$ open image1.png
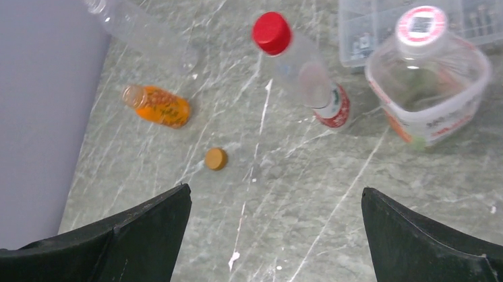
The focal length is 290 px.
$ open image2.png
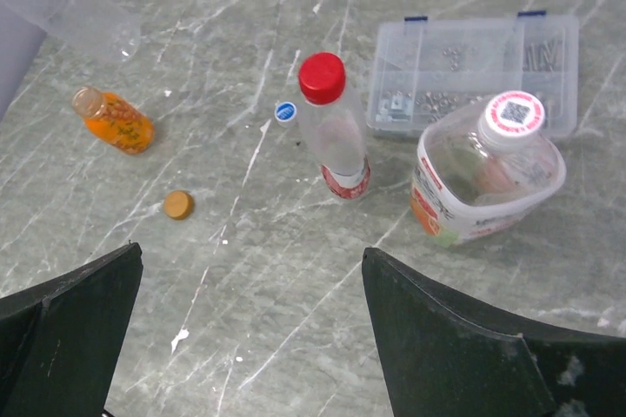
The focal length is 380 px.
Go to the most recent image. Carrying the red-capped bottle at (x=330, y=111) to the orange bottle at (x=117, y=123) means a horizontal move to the left in the frame.
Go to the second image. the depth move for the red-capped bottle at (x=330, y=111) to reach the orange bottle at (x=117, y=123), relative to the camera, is farther
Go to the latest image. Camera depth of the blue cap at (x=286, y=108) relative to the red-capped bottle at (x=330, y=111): farther.
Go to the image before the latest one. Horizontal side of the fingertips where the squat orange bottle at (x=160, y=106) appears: left
